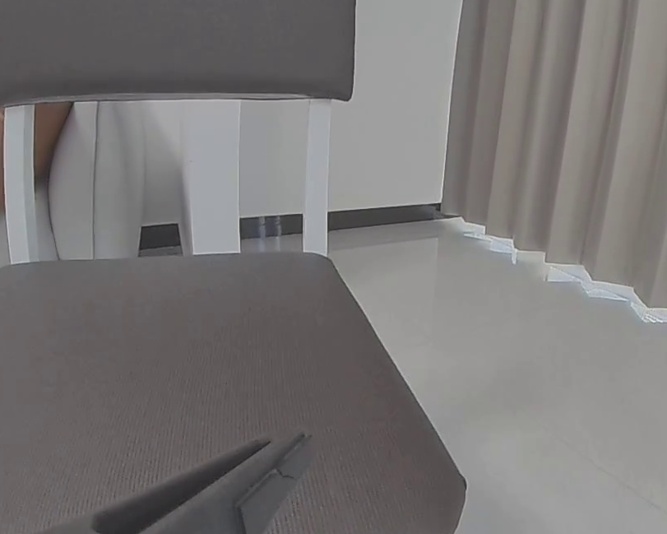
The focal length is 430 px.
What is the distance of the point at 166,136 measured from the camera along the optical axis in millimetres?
1563

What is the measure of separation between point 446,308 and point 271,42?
1035 millimetres

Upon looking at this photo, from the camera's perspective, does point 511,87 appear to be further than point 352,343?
Yes

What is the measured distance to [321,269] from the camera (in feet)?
1.444

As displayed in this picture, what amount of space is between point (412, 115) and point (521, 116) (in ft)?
1.757

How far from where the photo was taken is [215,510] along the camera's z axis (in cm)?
7.5

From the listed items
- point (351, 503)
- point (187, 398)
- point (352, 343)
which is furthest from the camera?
point (352, 343)

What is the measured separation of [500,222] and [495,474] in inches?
51.92

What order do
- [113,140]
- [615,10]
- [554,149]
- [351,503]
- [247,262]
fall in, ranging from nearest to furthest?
[351,503]
[247,262]
[113,140]
[615,10]
[554,149]

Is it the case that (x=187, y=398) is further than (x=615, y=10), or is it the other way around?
(x=615, y=10)

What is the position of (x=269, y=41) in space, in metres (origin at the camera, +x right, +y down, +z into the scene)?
(-0.076, -0.221, 0.408)

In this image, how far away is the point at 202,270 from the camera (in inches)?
16.69

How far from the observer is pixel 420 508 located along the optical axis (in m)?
0.173

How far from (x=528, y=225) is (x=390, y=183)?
0.694 m

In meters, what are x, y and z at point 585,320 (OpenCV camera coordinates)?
(0.770, 0.186, 1.164)

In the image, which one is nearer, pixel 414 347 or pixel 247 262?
pixel 247 262

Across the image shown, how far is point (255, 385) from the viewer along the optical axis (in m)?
0.259

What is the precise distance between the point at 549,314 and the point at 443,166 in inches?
42.95

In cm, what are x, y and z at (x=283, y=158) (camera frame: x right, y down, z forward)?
(-21.9, -43.9, 178.1)

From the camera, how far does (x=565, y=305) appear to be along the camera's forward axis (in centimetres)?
126.9

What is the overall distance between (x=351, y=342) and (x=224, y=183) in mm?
825

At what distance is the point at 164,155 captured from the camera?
159.1cm

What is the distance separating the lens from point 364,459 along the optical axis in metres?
0.200
